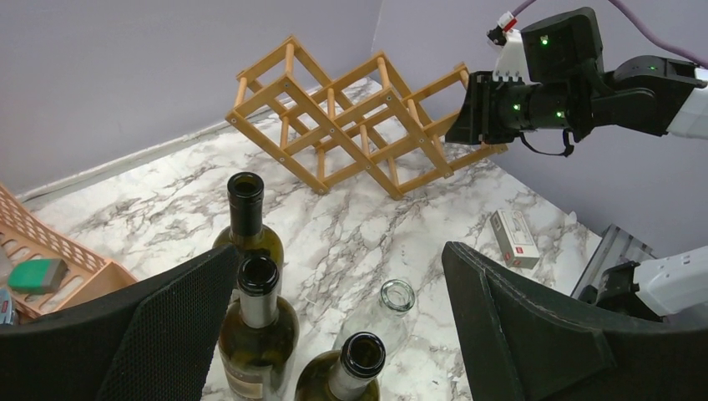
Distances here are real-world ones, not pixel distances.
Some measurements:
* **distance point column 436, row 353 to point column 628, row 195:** 22 in
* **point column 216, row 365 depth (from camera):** 18 in
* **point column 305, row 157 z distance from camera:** 30 in
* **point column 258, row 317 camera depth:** 11 in
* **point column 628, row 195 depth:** 30 in
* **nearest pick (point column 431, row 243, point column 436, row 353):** point column 436, row 353
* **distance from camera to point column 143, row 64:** 23 in
